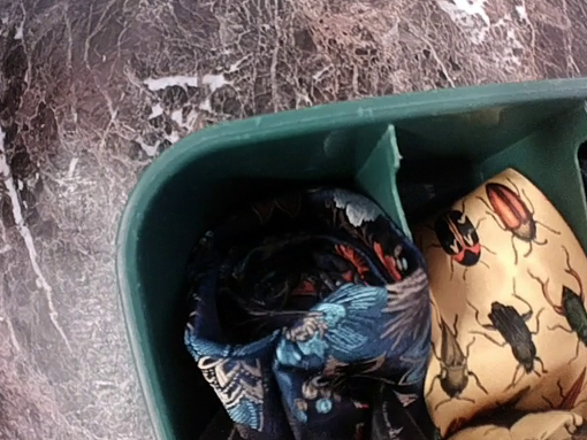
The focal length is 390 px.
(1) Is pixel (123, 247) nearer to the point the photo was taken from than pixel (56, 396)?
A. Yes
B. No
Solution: A.
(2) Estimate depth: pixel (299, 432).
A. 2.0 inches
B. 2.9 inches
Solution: B.
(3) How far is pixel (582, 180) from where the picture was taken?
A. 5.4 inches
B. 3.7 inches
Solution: B.
